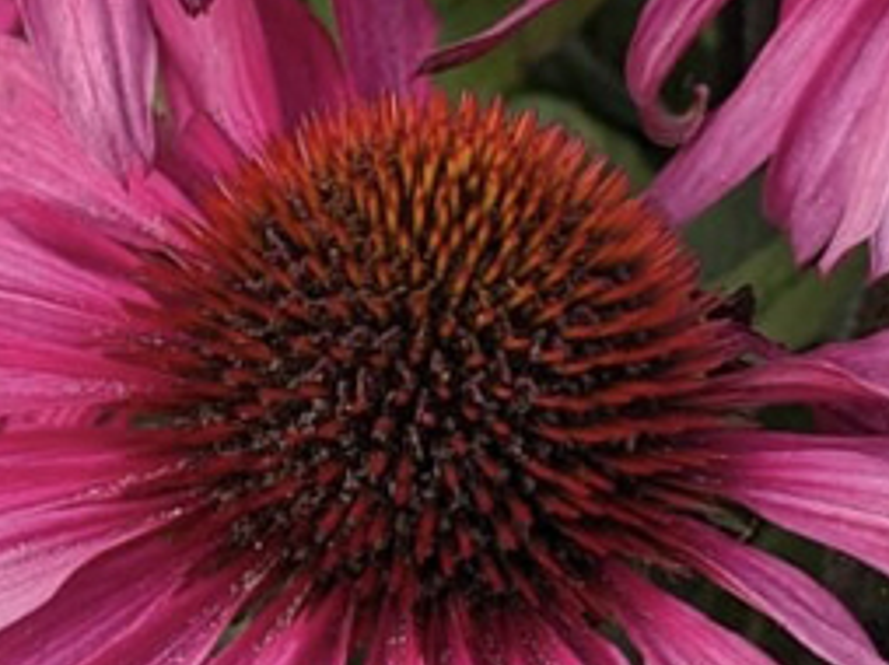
The z-distance from the camera to the coneflower disc florets at pixel [439, 358] is 11 inches.
